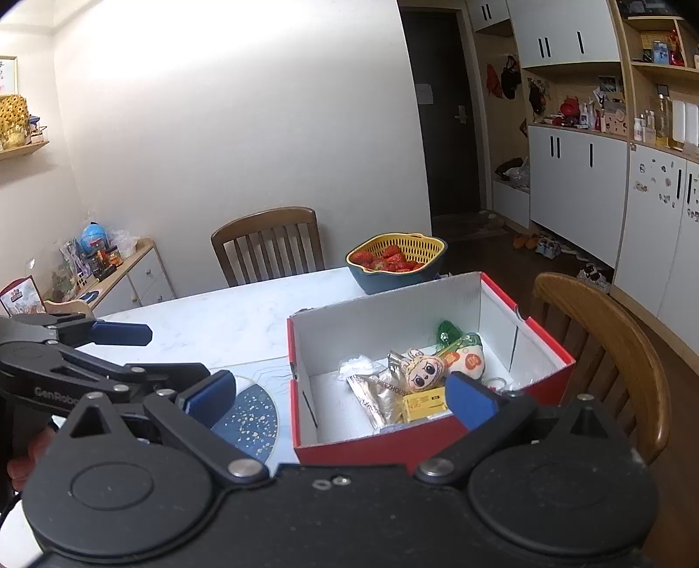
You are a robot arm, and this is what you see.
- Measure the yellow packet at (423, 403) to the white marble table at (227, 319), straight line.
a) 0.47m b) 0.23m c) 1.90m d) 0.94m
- a) 0.47m
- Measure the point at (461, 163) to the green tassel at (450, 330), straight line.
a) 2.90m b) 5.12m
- a) 2.90m
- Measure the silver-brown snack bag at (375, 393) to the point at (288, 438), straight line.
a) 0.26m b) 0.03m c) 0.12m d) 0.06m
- c) 0.12m
